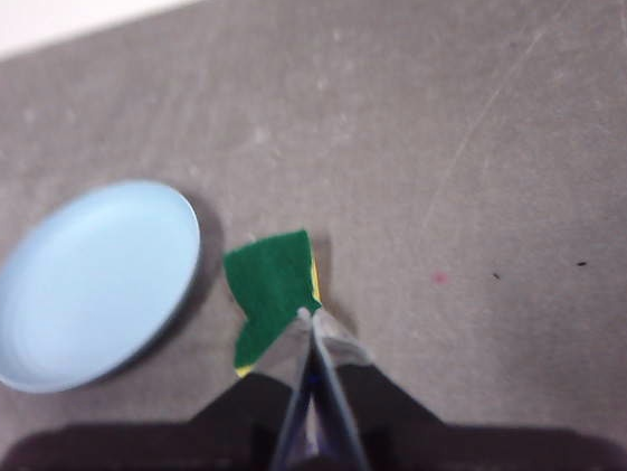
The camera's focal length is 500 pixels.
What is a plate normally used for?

It is used for holding or serving food.

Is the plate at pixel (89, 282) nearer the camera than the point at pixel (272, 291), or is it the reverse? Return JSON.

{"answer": "point at pixel (272, 291)"}

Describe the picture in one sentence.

A gripper reaches toward a small green and yellow piece lying beside a light blue plate on a grey-brown surface.

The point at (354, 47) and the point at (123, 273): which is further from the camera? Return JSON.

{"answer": "point at (354, 47)"}

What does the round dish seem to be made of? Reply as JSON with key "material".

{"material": "plastic"}

